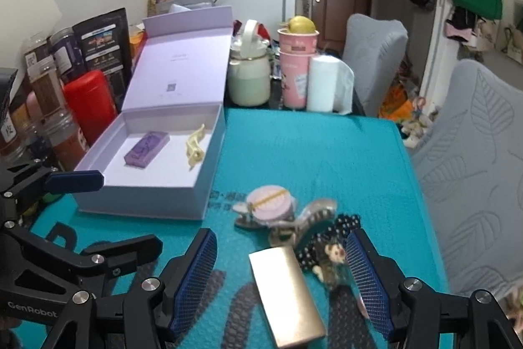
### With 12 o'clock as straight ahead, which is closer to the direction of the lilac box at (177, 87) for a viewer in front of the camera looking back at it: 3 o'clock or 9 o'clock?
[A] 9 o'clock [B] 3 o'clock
B

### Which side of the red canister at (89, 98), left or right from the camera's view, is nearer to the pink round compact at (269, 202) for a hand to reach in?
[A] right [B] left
A

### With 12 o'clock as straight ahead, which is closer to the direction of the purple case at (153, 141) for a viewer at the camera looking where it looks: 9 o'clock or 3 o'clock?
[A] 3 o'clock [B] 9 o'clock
B

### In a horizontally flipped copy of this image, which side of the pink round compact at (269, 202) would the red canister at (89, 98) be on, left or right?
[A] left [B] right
B

